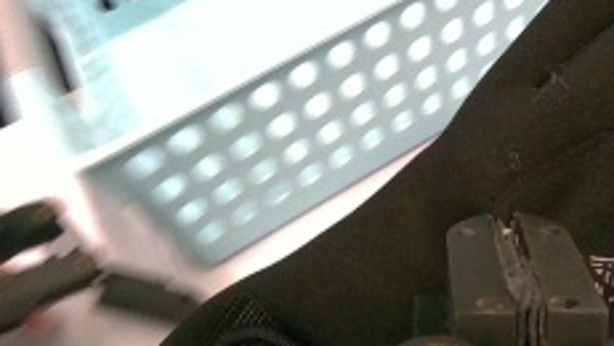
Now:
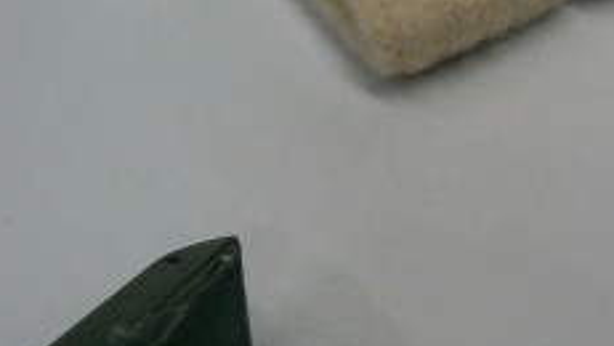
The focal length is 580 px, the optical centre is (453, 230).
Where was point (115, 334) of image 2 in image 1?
on the gripper
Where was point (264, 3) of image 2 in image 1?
out of view
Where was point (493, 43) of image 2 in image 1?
out of view
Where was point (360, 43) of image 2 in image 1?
out of view
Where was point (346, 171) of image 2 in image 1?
out of view
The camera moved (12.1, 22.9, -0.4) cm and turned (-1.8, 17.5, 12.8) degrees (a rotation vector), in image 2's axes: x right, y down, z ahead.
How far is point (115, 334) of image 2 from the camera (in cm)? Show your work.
Match in image 1: it moves with the camera, so can't triangulate
Depth by eye ~ 5.9 cm
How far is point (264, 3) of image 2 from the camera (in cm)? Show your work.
Match in image 1: out of view, so can't triangulate
Depth by eye ~ 13.9 cm
